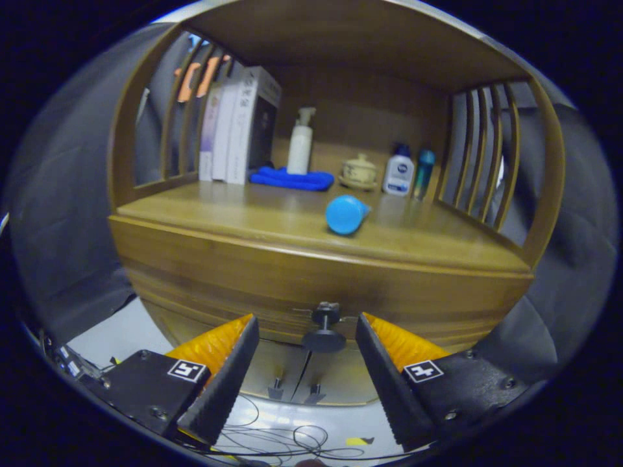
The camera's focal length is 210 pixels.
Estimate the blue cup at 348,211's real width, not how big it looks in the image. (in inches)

Something like 1.2 inches.

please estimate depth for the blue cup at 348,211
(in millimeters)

The blue cup at 348,211 sits about 163 millimeters away.

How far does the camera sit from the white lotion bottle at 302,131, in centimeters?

38.8 centimeters.

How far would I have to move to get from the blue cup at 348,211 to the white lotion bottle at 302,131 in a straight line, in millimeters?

About 326 millimeters apart.

